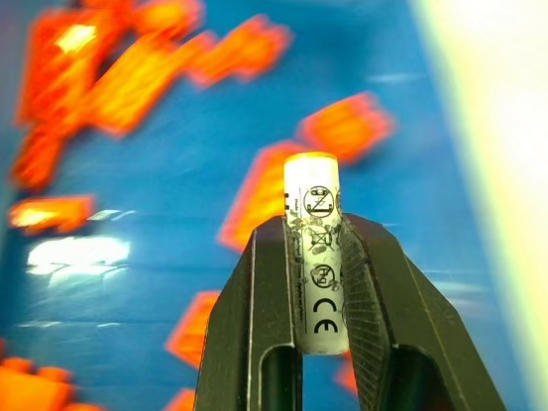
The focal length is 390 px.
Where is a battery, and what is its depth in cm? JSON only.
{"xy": [312, 180], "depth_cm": 9.3}
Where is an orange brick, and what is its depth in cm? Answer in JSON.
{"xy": [260, 201], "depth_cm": 20.9}
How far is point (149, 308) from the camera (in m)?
0.180
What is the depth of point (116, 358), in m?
0.169
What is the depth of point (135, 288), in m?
0.183
